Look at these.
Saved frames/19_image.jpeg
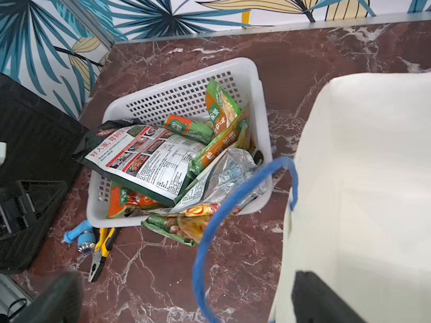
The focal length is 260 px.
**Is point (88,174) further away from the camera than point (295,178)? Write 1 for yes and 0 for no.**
1

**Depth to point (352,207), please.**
43.6 cm.

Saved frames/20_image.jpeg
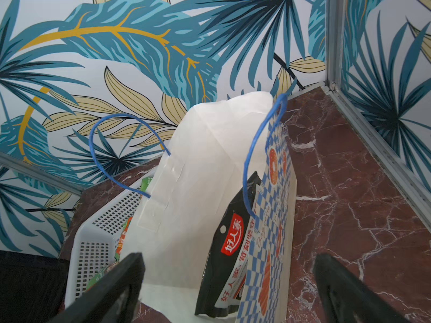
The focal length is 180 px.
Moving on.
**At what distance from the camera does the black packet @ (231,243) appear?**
23.3 cm.

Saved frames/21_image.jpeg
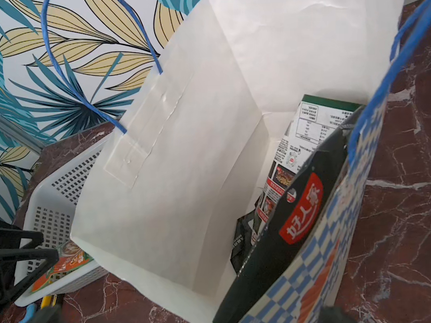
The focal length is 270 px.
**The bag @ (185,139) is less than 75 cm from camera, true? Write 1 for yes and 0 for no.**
1

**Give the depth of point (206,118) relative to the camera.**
36.9 cm.

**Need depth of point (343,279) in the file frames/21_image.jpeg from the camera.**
36.5 cm.

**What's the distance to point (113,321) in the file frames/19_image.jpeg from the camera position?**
51.9 cm.

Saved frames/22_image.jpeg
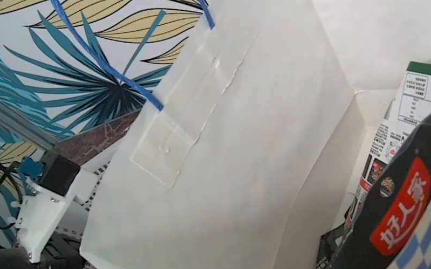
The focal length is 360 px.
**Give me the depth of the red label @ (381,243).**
15.2 cm.

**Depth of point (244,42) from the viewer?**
32.4 cm.

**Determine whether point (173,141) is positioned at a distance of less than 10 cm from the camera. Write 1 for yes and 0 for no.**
0

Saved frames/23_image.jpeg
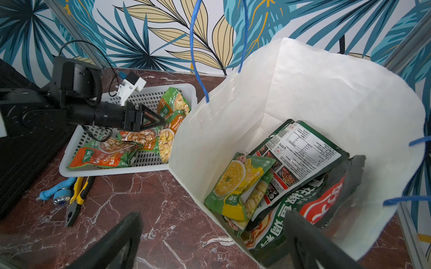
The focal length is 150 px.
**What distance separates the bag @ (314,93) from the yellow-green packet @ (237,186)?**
23.7 cm.

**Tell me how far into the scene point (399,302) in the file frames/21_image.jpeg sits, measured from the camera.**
33.4 cm.

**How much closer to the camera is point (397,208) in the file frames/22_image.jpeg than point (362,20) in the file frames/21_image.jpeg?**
10.3 cm.

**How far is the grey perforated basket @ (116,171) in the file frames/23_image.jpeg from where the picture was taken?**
35.8 cm.

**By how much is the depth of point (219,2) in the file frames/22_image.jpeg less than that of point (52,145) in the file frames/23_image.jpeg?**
20.4 cm.

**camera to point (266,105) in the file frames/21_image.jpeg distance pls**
43.4 cm.

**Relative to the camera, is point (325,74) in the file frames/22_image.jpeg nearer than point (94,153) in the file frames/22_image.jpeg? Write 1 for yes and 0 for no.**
1

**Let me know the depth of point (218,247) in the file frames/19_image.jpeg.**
49.2 cm.

